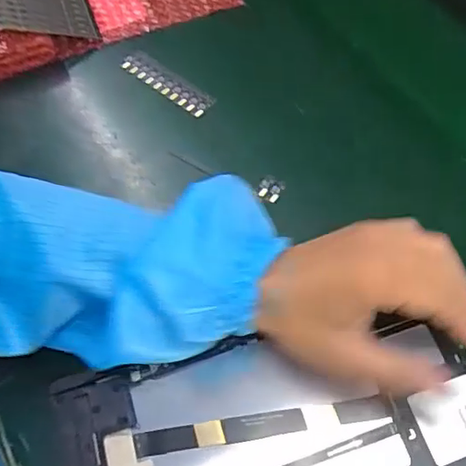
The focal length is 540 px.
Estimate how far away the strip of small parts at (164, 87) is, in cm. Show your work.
Edge pixels: (125, 56), (207, 109)
Real size ≈ 8.6 cm
Size in the image = √((207 - 125)² + (109 - 56)²) = 98 px
Distance = focal length · real size / size in the image = 540 · 8.6 / 98 = 47.4 cm
